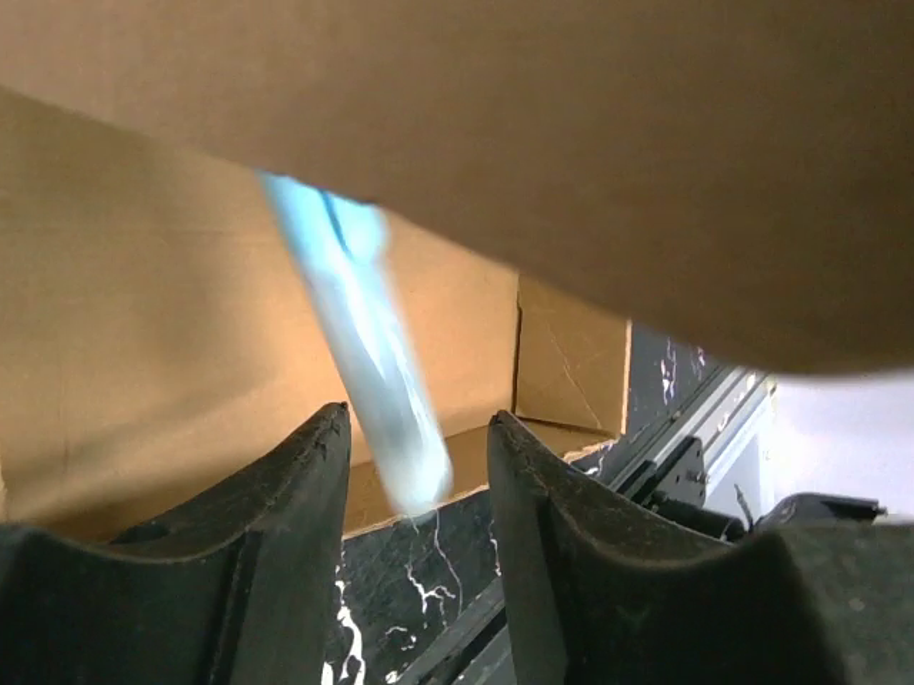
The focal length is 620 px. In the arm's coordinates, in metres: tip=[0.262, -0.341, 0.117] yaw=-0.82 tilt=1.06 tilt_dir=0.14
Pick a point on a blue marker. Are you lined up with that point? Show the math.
Blue marker: pixel (333, 229)
Going straight down, the gripper lands at: (416, 421)
Offset right in the picture ≈ -0.021 m
Offset up in the picture ≈ 0.045 m
Picture right, in the arm's axes = (cos(yaw), sin(yaw)) = (cos(-0.82), sin(-0.82)) = (0.682, -0.731)
Picture up, in the arm's axes = (-sin(yaw), cos(yaw)) = (0.731, 0.682)
Move = offset right · picture right + offset up · picture up = -0.021 · (0.682, -0.731) + 0.045 · (0.731, 0.682) = (0.019, 0.046) m
Goal = tip + move = (0.262, -0.341) + (0.019, 0.046) = (0.281, -0.295) m
Distance to move = √(0.019² + 0.046²) = 0.050 m
Lined up (within 0.02 m)? 0.050 ≥ 0.02, so no
